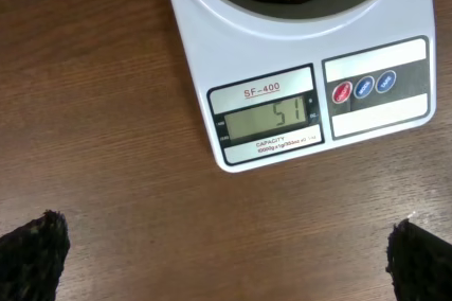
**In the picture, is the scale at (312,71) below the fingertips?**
no

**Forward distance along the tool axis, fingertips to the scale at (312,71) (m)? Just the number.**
0.134

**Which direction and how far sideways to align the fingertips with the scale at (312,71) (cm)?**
4.9 to the right

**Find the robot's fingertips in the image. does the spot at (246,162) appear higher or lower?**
higher

